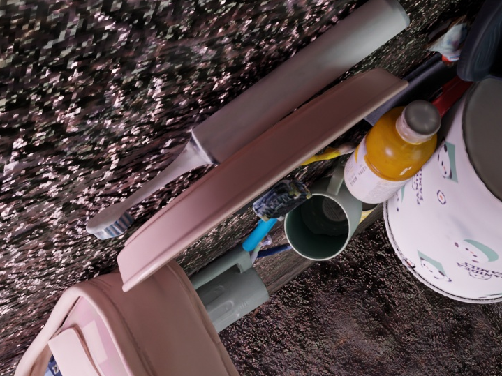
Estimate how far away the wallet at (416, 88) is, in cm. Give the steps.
Edges: (439, 55), (370, 125)
True size ≈ 10.2 cm
Apparent size = √((439 − 370)² + (125 − 55)²) = 98 px
Focal length ≈ 640 px
Depth = focal length × true size / apparent size = 640 × 10.2 / 98 = 66.6 cm
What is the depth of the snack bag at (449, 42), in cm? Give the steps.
Edges: (463, 14), (448, 65)
True size ≈ 4.6 cm
Apparent size = √((463 − 448)² + (65 − 14)²) = 53 px
Depth = focal length × true size / apparent size = 640 × 4.6 / 53 = 55.5 cm
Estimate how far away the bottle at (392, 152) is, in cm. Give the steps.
Edges: (433, 104), (353, 196)
True size ≈ 12.9 cm
Apparent size = √((433 − 353)² + (196 − 104)²) = 122 px
Depth = focal length × true size / apparent size = 640 × 12.9 / 122 = 67.7 cm
